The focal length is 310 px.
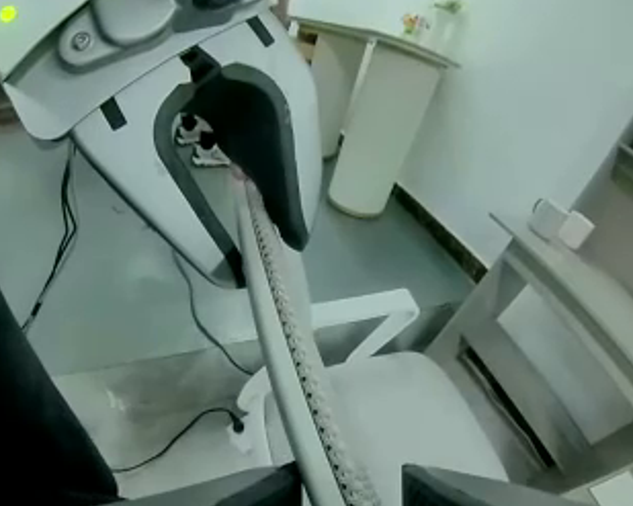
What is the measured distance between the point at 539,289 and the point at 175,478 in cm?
106.5

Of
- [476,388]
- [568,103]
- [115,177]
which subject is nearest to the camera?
[115,177]

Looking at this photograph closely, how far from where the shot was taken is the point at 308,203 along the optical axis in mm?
160

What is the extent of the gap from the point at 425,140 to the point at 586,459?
1.505 meters

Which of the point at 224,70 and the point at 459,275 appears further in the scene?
the point at 459,275

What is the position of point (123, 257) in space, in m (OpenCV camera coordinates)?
(-0.595, -0.006, 0.905)

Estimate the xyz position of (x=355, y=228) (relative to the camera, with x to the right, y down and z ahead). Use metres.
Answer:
(0.166, -0.109, 1.346)

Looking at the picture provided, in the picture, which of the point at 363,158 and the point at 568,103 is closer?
the point at 568,103

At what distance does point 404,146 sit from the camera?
128.7 cm

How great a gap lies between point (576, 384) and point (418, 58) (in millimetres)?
1277

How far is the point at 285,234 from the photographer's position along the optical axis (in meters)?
0.165

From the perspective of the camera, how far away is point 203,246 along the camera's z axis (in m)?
0.131

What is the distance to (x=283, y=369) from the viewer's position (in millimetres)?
113

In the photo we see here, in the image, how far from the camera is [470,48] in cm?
121.1

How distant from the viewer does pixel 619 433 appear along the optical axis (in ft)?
1.881

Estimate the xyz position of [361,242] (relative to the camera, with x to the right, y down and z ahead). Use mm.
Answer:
(183, -45, 1270)

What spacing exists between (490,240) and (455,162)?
0.398 metres

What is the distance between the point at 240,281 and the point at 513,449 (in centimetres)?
132.2

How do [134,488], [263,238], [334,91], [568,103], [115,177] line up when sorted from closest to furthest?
[115,177]
[263,238]
[134,488]
[568,103]
[334,91]

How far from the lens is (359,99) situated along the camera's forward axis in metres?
1.241

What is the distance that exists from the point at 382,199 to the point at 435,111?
0.518m

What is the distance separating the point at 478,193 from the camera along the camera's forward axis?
122.6 cm

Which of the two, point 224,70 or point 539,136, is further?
point 539,136
